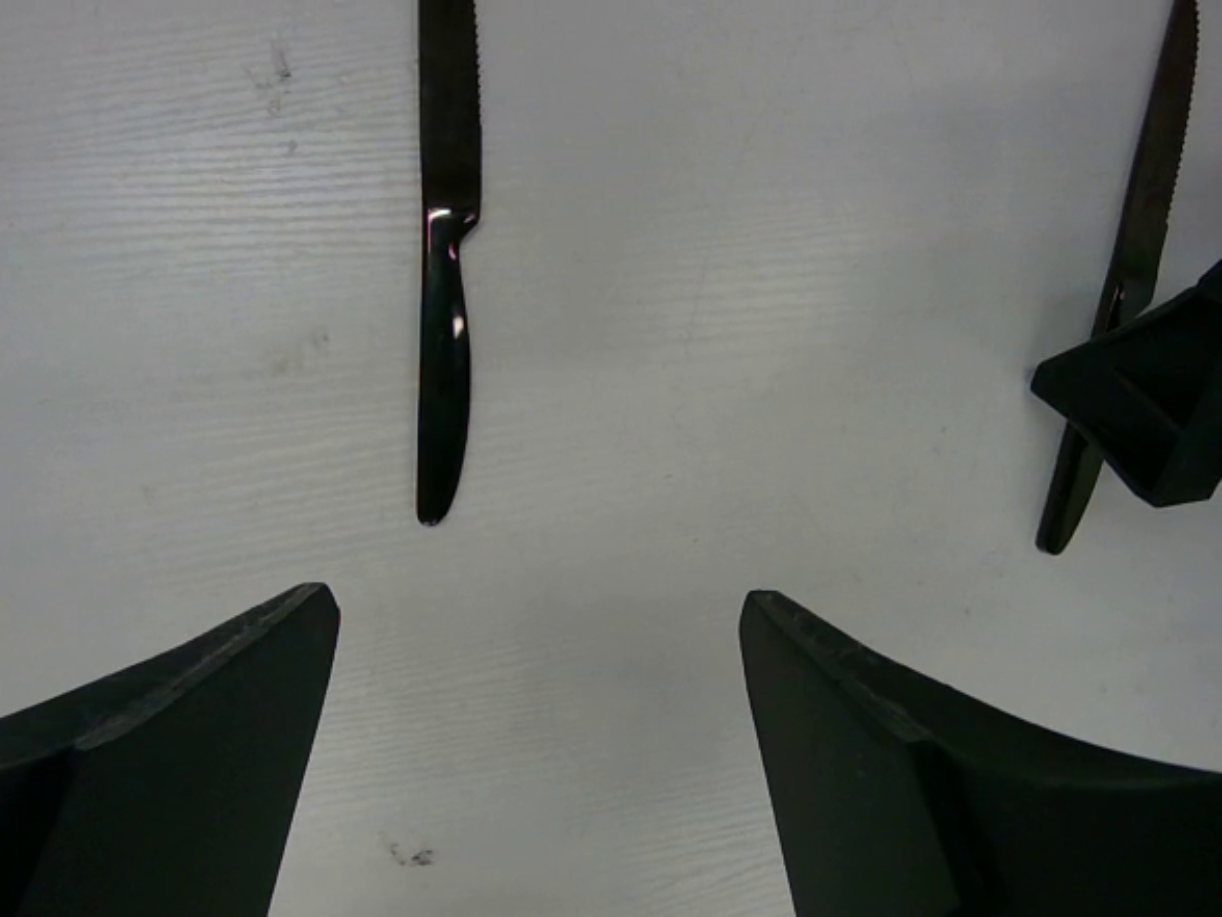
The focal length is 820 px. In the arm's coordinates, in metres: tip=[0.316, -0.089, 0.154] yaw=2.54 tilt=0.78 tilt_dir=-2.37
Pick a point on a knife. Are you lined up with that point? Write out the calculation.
Knife: at (1137, 258)
Where the gripper would land if it went straight down: (477, 513)
Offset right in the picture ≈ 0.250 m
Offset up in the picture ≈ 0.095 m
Picture right, in the arm's axes = (cos(yaw), sin(yaw)) = (cos(2.54), sin(2.54)) = (-0.824, 0.566)
Picture up, in the arm's axes = (-sin(yaw), cos(yaw)) = (-0.566, -0.824)
Move = offset right × picture right + offset up × picture up = 0.250 × (-0.824, 0.566) + 0.095 × (-0.566, -0.824) = (-0.260, 0.063) m
New position = tip + move = (0.316, -0.089) + (-0.260, 0.063) = (0.056, -0.026) m
Length of the move = √((-0.260)² + 0.063²) = 0.268 m
Lined up (within 0.02 m)? 0.268 ≥ 0.02, so no
